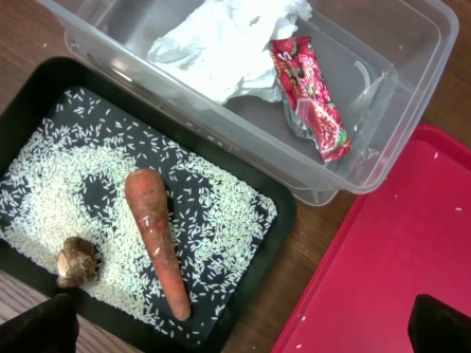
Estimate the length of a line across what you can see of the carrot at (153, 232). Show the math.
Real size ≈ 13.2 cm
Edges: (140, 170), (170, 309)
Size in pixels = √((170 - 140)² + (309 - 170)²) = 142 px
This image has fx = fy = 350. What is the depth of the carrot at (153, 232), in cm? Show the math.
Distance from the camera = focal length × real size / size in pixels = 350 × 13.2 / 142 = 32.5 cm
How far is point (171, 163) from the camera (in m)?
0.35
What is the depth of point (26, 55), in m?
0.34
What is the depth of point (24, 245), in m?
0.32
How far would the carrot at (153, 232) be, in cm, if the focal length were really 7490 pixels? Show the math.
Distance from the camera = focal length × real size / size in pixels = 7490 × 13.2 / 142 = 696.3 cm
